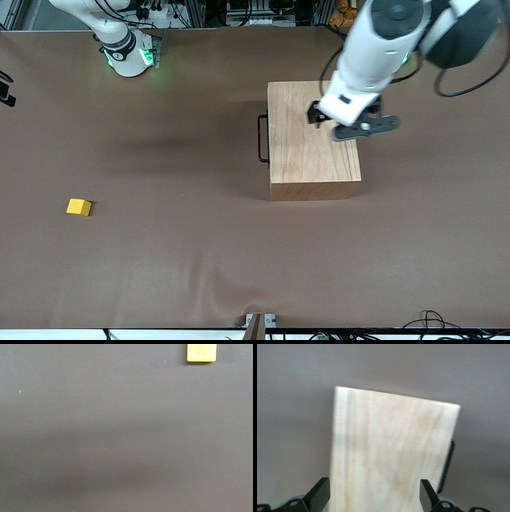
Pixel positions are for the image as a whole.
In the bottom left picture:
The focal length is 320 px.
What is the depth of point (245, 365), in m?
0.59
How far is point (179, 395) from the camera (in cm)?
61.0
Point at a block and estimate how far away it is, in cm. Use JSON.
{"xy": [202, 346], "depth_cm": 54.7}
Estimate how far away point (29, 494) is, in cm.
66.6
